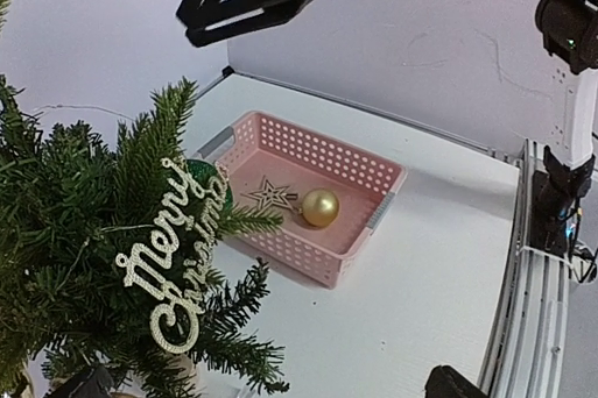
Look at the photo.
To tow the green glitter ball near (203, 171) further from the centre of the photo, which side of it should the rope be tied to, right or left? left
If this photo were flipped vertically, would the green glitter ball near (203, 171) appear on the right or left side of the gripper? left
